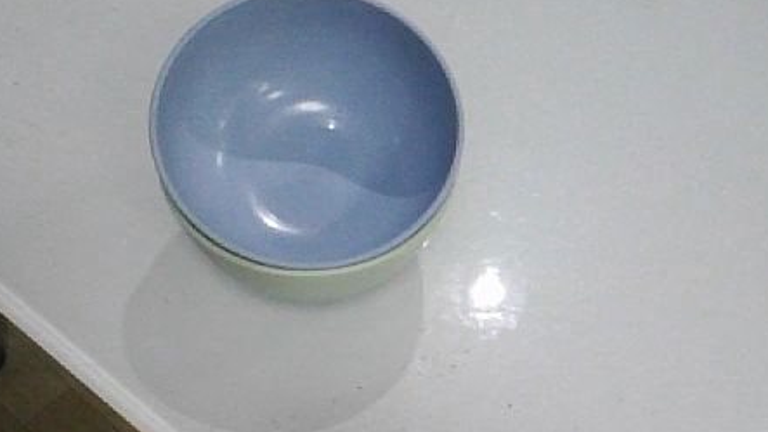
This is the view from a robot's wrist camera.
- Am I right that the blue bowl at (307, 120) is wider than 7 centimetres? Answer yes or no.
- yes
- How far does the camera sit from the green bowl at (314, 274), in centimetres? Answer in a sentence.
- From the lens, the green bowl at (314, 274) is about 34.5 centimetres away.
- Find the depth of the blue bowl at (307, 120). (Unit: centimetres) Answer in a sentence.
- The blue bowl at (307, 120) lies at roughly 42.6 centimetres from the camera.
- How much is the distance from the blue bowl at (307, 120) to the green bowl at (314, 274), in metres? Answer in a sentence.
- A string stretched from the blue bowl at (307, 120) to the green bowl at (314, 274) would measure 0.115 metres.
